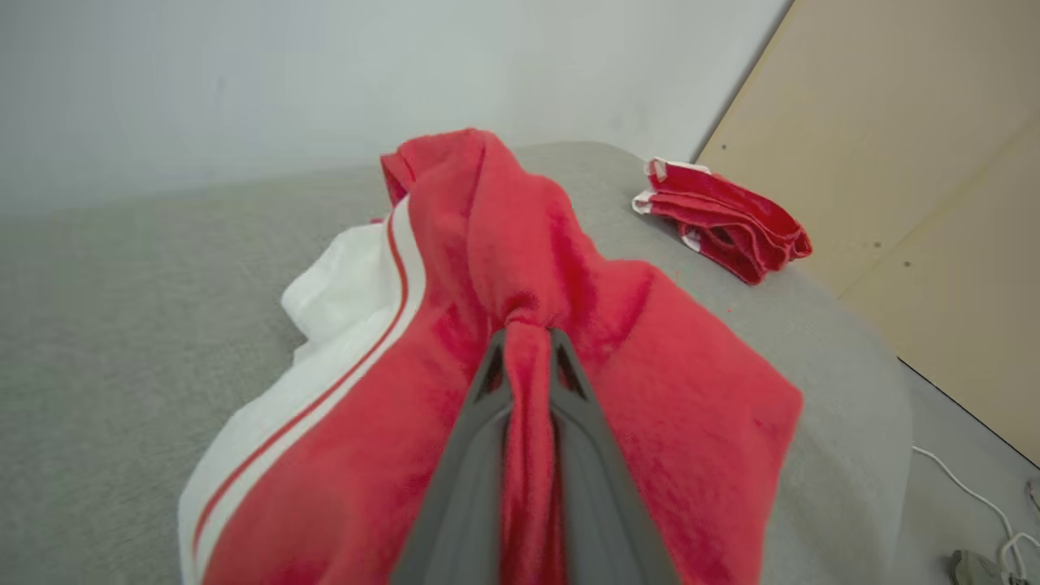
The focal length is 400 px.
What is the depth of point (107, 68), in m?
0.317
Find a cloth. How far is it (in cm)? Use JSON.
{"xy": [738, 228], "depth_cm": 35.1}
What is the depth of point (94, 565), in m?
0.112
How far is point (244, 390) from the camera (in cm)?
16.7
